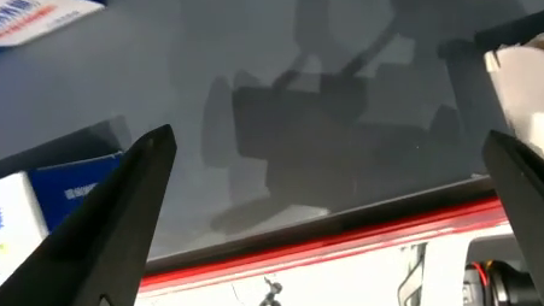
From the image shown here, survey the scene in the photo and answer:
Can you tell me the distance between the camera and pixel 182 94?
7.72 inches

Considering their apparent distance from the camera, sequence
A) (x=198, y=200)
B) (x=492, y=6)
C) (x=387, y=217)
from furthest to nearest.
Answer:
(x=198, y=200) > (x=387, y=217) > (x=492, y=6)

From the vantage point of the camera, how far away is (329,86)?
17.2 cm

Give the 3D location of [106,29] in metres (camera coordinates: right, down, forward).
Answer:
(-0.083, -0.062, 0.207)

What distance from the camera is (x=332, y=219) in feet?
0.58

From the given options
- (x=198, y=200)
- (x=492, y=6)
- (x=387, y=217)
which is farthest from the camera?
(x=198, y=200)

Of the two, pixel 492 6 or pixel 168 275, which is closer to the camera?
pixel 492 6

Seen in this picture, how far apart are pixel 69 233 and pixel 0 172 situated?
0.613 feet

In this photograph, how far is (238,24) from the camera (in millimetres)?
185

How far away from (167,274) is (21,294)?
0.14 m

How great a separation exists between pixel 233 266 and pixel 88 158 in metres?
0.10

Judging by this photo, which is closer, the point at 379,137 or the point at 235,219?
the point at 379,137

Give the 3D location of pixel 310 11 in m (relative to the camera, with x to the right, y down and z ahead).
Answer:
(0.017, -0.062, 0.173)

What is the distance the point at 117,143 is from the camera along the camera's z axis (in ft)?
0.69

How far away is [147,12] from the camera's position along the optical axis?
200 millimetres

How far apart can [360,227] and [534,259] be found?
0.09 m

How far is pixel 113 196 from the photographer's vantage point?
0.10m

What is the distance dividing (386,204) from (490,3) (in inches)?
3.56

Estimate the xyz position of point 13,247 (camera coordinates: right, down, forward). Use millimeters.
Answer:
(-100, 37, 160)

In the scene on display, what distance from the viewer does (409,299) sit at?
0.86m

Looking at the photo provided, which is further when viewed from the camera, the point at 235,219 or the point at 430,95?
the point at 235,219

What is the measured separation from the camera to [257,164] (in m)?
0.18

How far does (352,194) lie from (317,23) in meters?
0.08
